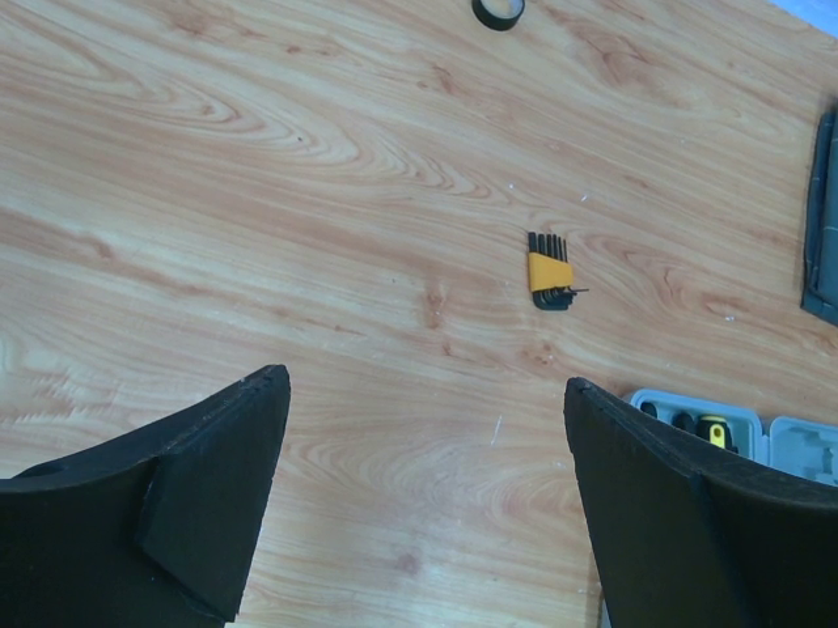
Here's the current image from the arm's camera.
In the direction the gripper is pointing, how far off is the black tape roll at pixel <499, 22> (inches)? Leave out the unit.
14.4

how far is the black tape roll at pixel <499, 22> off the gripper centerline, left or right (inches)? Leave out the unit. Count left as positive.
-2.0

